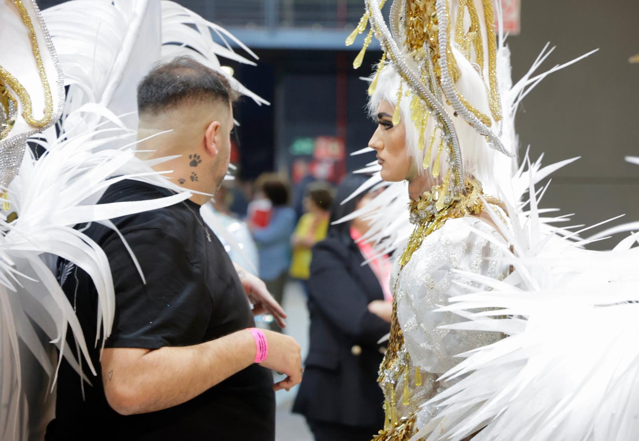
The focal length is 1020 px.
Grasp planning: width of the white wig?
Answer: About 0.21 meters
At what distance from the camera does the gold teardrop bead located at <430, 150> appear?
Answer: About 1.95 meters
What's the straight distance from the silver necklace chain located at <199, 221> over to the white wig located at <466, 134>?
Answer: About 0.60 meters
